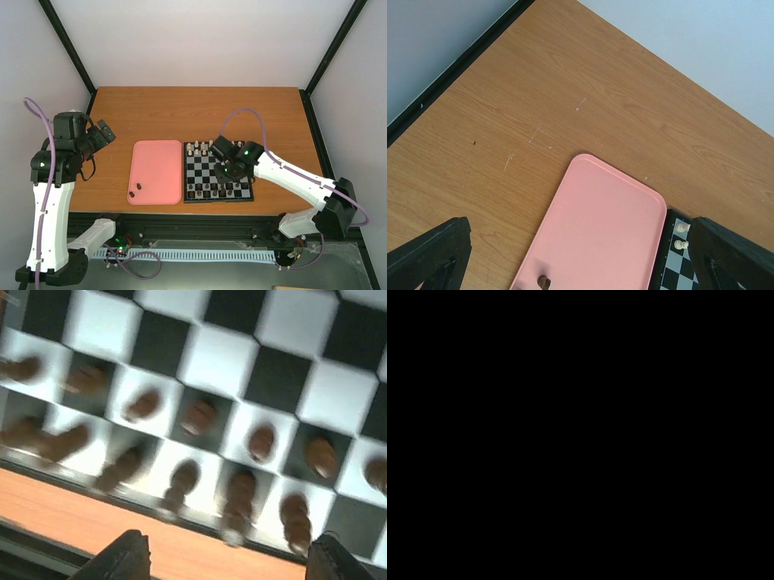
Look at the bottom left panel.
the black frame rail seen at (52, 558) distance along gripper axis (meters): 0.117
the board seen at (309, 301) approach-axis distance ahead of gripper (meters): 0.131
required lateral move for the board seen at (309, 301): right
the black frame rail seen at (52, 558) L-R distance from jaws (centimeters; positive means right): -11.5
